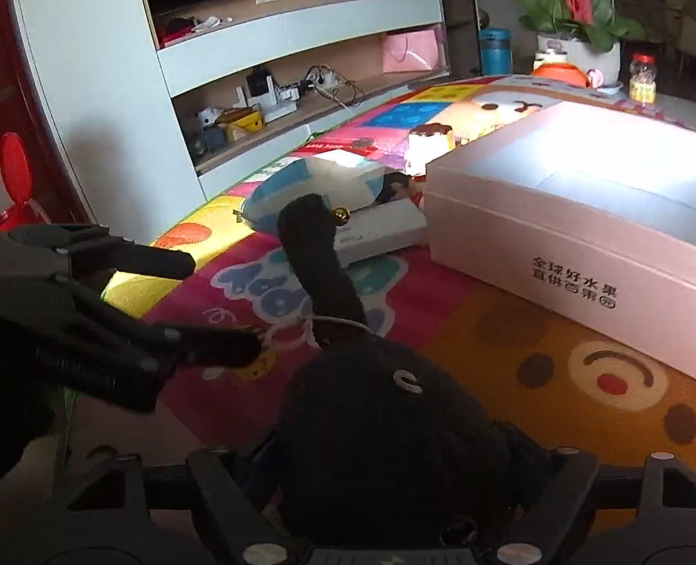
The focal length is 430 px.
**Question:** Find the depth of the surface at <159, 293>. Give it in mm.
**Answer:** Somewhere near 321 mm.

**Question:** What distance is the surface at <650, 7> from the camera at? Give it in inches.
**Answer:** About 125.2 in.

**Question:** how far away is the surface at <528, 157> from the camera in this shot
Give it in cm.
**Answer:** 29.7 cm from the camera.

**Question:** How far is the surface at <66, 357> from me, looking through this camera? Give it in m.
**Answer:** Maybe 0.129 m.

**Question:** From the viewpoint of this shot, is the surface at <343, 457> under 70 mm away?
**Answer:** Nope

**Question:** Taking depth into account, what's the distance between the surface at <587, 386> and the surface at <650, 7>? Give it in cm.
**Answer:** Roughly 542.6 cm.

